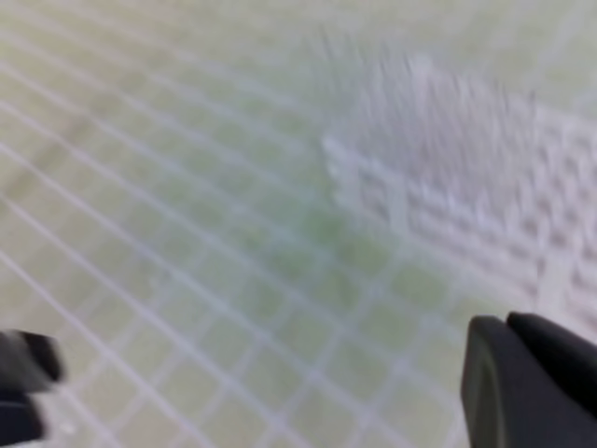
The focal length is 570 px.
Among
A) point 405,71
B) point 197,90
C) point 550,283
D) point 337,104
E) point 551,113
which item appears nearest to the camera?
point 550,283

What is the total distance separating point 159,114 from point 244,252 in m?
0.21

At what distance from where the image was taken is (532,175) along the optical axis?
1.234 ft

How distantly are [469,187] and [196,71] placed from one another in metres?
0.35

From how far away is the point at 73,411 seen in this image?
0.41 meters

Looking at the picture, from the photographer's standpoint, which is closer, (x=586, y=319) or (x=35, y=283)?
(x=586, y=319)

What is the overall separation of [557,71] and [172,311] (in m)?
0.40

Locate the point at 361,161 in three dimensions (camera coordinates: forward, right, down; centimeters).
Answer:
(41.9, 5.4, -5.8)

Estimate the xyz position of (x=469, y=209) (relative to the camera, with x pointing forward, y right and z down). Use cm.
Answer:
(37.3, 11.9, -2.0)

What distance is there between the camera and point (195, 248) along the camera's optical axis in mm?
476

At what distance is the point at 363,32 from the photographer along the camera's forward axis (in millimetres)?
592

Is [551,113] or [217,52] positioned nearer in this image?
[551,113]

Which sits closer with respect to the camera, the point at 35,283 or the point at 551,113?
the point at 551,113

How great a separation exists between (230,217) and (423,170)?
0.566 feet

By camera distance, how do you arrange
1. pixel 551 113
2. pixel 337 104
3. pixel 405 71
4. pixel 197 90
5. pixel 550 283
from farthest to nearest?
pixel 197 90, pixel 337 104, pixel 405 71, pixel 551 113, pixel 550 283

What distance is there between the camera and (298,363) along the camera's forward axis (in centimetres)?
40.1

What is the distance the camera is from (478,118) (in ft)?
1.35

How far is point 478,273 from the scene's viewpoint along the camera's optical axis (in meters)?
0.41

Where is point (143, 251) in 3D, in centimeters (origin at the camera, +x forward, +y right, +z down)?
(48.5, -12.4, 1.0)

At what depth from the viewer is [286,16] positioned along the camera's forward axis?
63.1 centimetres

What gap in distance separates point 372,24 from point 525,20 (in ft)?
0.49

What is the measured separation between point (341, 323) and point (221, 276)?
0.11 metres

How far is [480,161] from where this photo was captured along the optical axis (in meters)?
0.39
